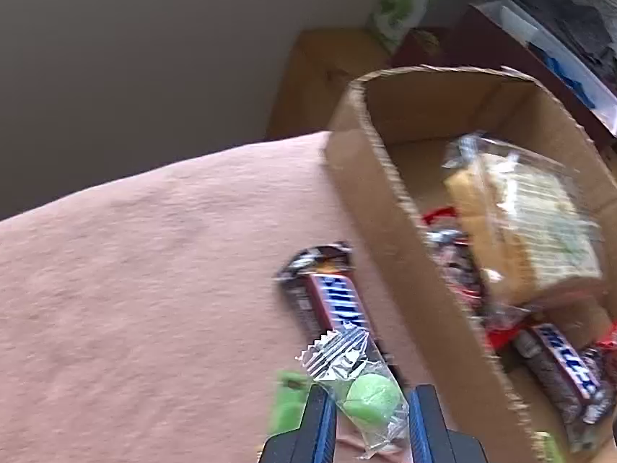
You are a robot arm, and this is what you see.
<question>Looking at the gripper camera image, is the green candy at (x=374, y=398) narrower than 2.5 centimetres? Reply YES or NO.</question>
<answer>YES</answer>
<question>Imagine sliding the brown cardboard box at (x=395, y=121) to where the green candy at (x=374, y=398) is: how far left/right, up/down and forward/back does it go, by the camera's axes?</question>
<answer>left 1.3 centimetres, then down 12.9 centimetres, then back 15.2 centimetres</answer>
